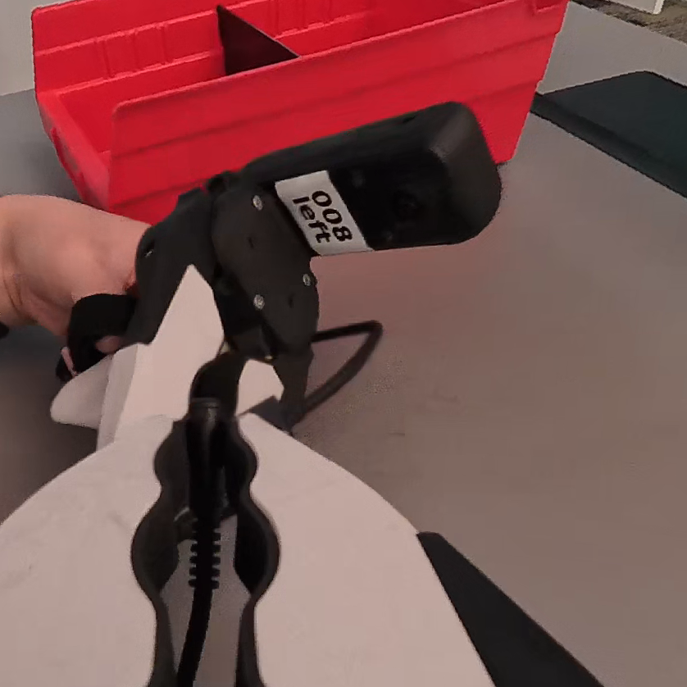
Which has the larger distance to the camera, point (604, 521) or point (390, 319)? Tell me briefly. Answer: Point (390, 319) is more distant.
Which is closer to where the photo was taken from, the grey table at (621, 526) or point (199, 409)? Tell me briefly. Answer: Point (199, 409), by the look of it.
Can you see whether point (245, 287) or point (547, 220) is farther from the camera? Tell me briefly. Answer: I'd go with point (547, 220).
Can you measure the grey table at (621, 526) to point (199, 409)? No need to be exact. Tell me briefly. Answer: Roughly 200 mm in a straight line.
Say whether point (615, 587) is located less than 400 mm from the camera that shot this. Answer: Yes
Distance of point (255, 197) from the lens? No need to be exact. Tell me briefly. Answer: Roughly 273 mm.
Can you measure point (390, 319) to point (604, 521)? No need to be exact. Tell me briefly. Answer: About 150 mm apart.
